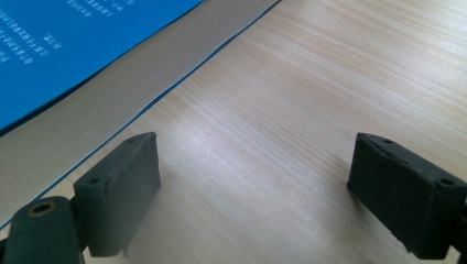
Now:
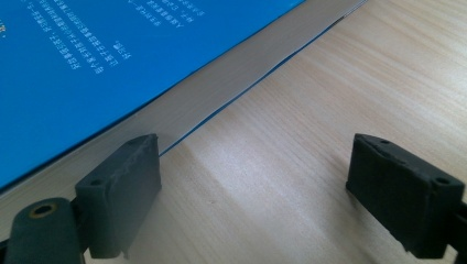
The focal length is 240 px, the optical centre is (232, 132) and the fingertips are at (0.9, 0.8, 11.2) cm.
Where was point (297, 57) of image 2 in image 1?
[240, 40]
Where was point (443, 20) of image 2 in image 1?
out of view
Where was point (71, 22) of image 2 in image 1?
[1, 19]
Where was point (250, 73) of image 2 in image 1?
[192, 57]
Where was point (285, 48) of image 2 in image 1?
[223, 31]
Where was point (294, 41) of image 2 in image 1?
[231, 23]
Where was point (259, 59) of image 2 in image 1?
[198, 43]
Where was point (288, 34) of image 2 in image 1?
[224, 17]
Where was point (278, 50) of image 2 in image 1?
[217, 33]
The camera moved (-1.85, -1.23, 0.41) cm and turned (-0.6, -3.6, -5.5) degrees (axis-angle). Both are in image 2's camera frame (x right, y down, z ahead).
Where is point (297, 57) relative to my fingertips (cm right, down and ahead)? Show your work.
Same point in image 1: (240, 40)
Lens distortion: small
With the camera's turn undone = (240, 40) rotated by (0.6, 3.6, 5.5) degrees = (264, 39)
Shift in x = 264 - 297 = -33 px
Pixels from centre = 264 - 232 = 32 px
Depth = (focal length · move right - pixels from centre · move ahead) / shift = (240 · (-1.85) - 32 · 0.41) / (-33) = (-444 - 13.12) / (-33) = -457.12 / (-33) = 13.9 cm
Right of the camera = (x - centre x) · depth / focal length = (297 - 232) · 13.9 / 240 = 3.8 cm
Down from the camera = (y - centre y) · depth / focal length = (57 - 132) · 13.9 / 240 = -4.3 cm
From the fingertips = (right, down, depth) - fingertips = (3.8, -4.3, 13.9) - (0.9, 0.8, 11.2) = (2.9, -5.1, 2.7) cm
Is that point where the fingertips would close? no
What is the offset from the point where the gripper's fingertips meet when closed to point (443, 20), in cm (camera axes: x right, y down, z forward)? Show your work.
Same point in image 1: out of view, so can't triangulate
Depth by eye ≈ 15.6 cm
Right of the camera = (x - centre x) · depth / focal length = (443 - 232) · 15.6 / 240 = 13.7 cm
Down from the camera = (y - centre y) · depth / focal length = (20 - 132) · 15.6 / 240 = -7.3 cm
From the fingertips = (right, down, depth) - fingertips = (13.7, -7.3, 15.6) - (0.9, 0.8, 11.2) = (12.8, -8.1, 4.4) cm
Is that point where the fingertips would close? no
